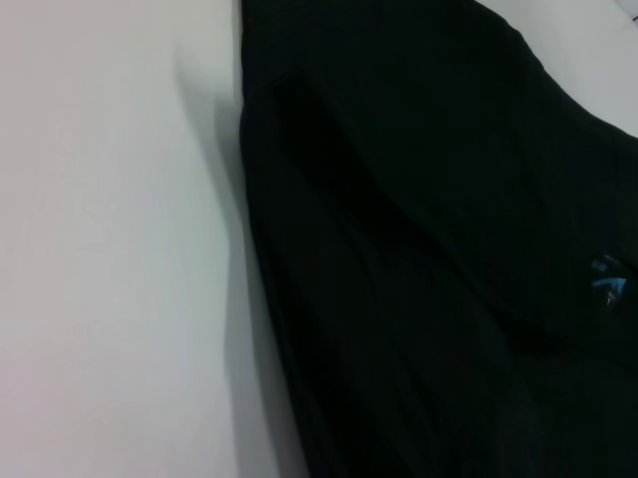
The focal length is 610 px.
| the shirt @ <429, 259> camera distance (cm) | 29 |
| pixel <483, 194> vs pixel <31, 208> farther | pixel <483, 194> |
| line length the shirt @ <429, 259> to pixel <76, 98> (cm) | 17 |
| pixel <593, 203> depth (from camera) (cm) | 46 |
